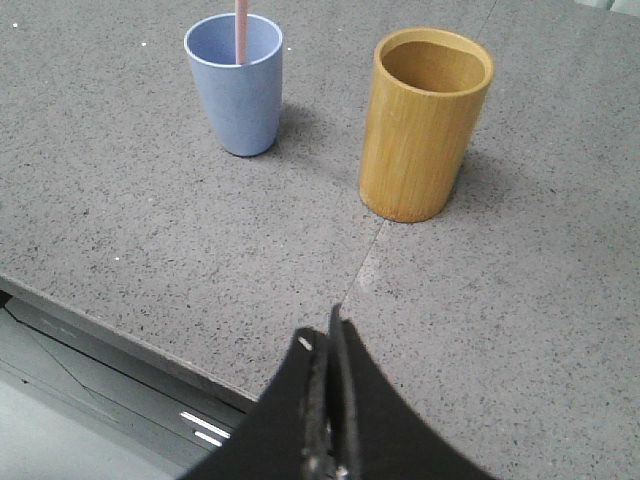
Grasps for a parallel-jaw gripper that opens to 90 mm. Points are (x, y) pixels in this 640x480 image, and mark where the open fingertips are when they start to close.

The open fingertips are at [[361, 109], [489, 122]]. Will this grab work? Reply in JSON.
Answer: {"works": true}

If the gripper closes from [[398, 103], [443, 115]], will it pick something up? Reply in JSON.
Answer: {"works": false, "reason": "too_narrow"}

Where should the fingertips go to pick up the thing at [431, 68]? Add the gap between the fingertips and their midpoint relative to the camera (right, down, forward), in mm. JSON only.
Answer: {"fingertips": [[365, 85], [488, 106]], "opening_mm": 90, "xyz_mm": [79, -97, 361]}

